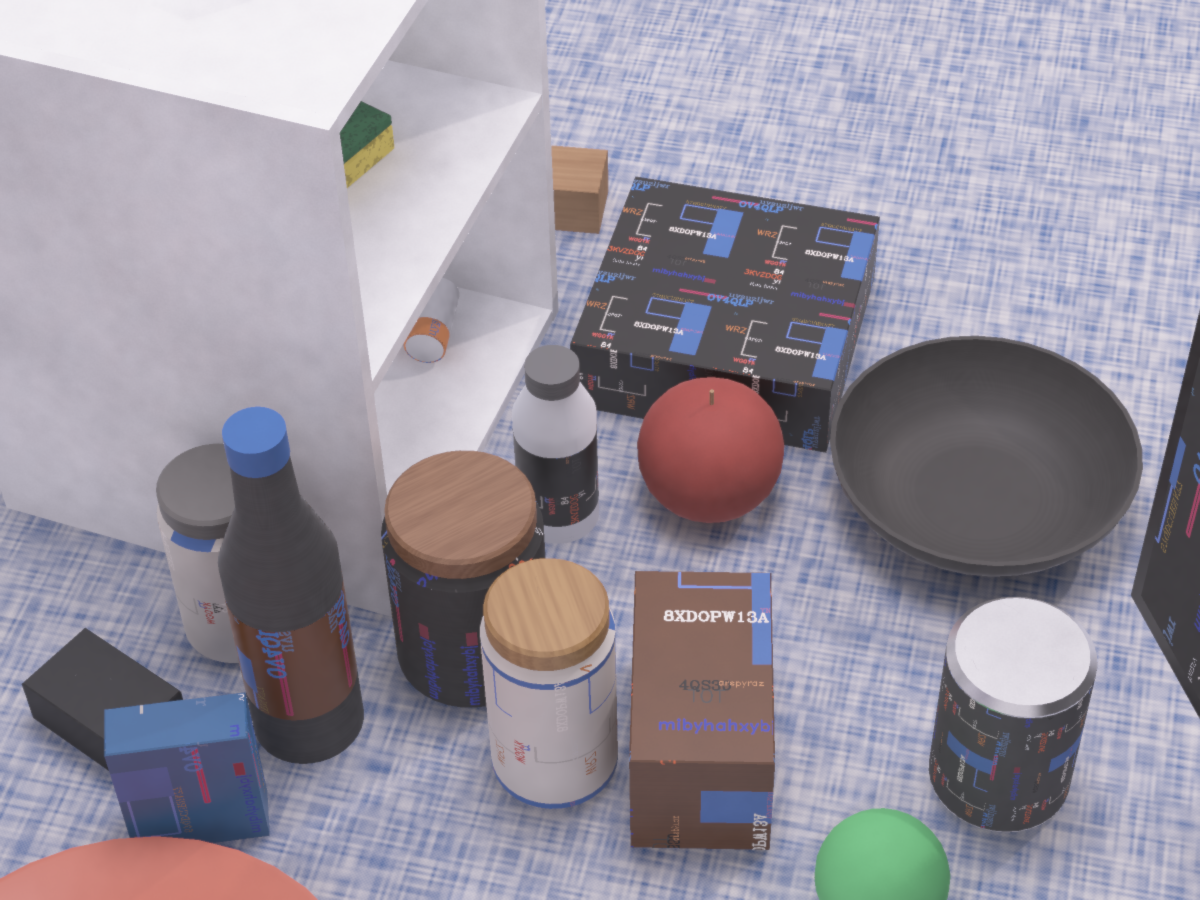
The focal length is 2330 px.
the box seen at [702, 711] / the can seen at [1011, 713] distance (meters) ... 0.15
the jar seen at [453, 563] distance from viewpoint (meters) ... 1.17
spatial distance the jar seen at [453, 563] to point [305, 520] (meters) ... 0.08
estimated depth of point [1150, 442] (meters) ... 1.39
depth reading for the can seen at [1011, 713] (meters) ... 1.13
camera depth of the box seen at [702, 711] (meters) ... 1.17
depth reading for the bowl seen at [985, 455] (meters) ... 1.38
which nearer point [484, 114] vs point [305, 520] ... point [305, 520]
